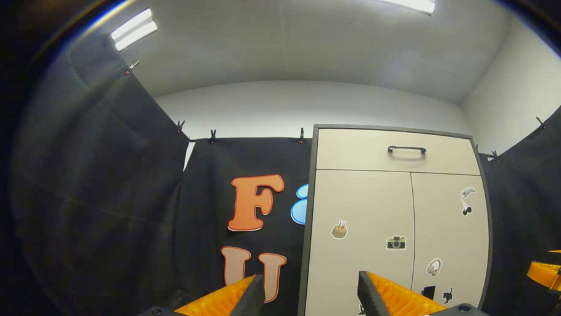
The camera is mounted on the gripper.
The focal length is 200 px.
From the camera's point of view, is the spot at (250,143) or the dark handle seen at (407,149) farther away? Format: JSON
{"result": "spot at (250,143)"}
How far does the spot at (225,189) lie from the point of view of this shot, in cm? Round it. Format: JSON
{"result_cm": 101}
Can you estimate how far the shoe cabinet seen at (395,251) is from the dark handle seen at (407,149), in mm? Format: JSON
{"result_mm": 325}
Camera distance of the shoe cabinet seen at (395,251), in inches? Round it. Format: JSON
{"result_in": 14}
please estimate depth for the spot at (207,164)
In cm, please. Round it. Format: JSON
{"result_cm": 111}
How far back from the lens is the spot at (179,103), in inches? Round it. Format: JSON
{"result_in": 101}
